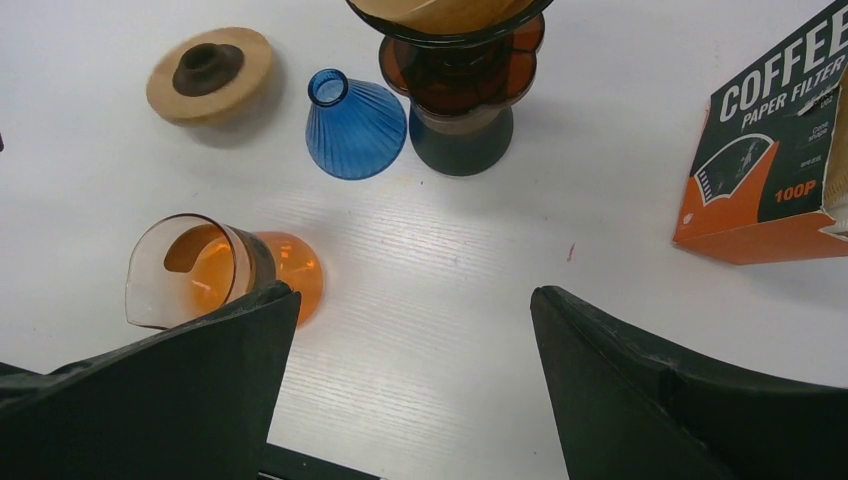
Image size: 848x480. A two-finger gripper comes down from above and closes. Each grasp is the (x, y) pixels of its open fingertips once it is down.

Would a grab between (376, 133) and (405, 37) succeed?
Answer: No

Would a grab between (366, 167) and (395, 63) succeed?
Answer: No

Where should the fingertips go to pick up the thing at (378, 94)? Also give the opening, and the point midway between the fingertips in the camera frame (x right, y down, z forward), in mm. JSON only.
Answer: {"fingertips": [[296, 132], [355, 69]], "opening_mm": 71, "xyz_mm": [-77, -112, 352]}

